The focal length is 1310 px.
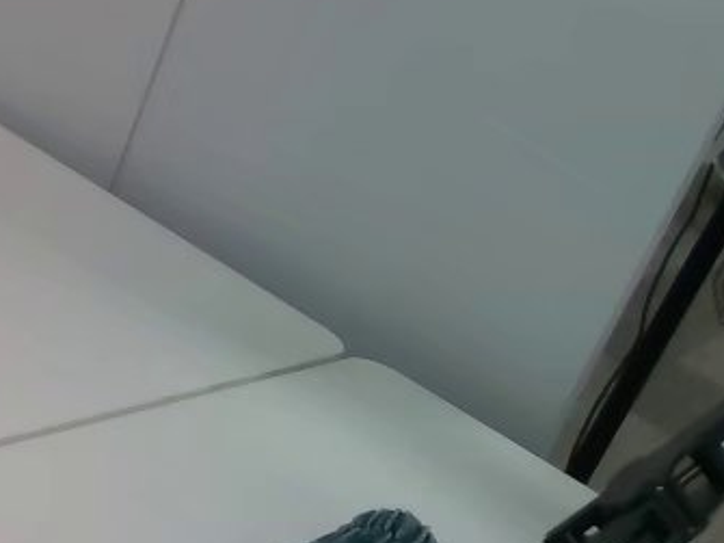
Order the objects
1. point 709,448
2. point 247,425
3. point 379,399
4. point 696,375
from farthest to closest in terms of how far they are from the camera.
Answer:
point 696,375, point 379,399, point 247,425, point 709,448

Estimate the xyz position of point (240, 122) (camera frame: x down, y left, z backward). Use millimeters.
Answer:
(-104, 84, -939)

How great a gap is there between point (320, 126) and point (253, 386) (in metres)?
0.232

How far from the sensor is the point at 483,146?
0.866 m

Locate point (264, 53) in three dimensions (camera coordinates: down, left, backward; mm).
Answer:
(-149, 66, -924)

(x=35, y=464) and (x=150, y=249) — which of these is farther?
(x=150, y=249)

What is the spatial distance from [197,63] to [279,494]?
0.406m

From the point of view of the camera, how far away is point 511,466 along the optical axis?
2.624 feet

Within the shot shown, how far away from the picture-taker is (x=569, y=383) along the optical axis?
33.96 inches

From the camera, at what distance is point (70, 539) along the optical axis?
0.532 metres

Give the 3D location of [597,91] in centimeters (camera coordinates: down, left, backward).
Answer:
(-11.3, -14.9, -83.2)

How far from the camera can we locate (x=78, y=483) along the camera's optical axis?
1.884 ft

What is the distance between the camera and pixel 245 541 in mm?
584

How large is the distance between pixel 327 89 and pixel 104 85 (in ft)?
0.585

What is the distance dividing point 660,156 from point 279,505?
1.148 ft

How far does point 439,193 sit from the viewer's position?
883 millimetres

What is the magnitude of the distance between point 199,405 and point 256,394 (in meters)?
0.050

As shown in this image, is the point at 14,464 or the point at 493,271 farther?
the point at 493,271

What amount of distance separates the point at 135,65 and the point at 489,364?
0.334 meters

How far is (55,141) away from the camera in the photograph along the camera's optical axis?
1.007 metres

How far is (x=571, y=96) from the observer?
0.839 metres

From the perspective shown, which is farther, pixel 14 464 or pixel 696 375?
pixel 696 375

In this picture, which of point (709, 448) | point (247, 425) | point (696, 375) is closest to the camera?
point (709, 448)
